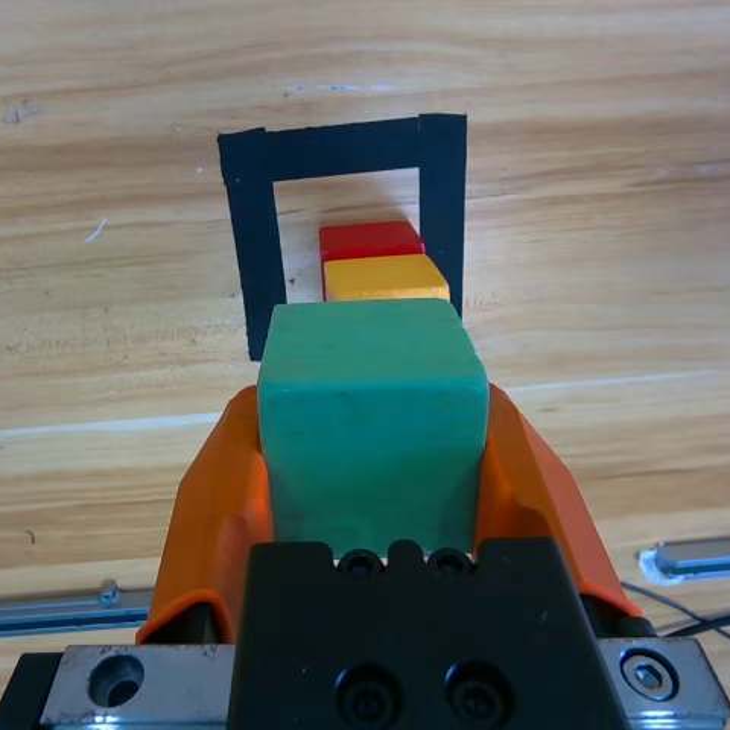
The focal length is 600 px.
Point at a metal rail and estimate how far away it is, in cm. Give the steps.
Position in the image: (723, 557)
Edges: (725, 538), (729, 577)
Apparent span = sqrt((729 - 725)**2 + (577 - 538)**2) = 39 px
Actual span ~ 2.2 cm
Distance from the camera = focal length * actual span / apparent span = 600 * 2.2 / 39 = 33.8 cm
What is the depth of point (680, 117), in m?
0.247
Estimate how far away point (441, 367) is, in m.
0.105
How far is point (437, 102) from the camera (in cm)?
24.1
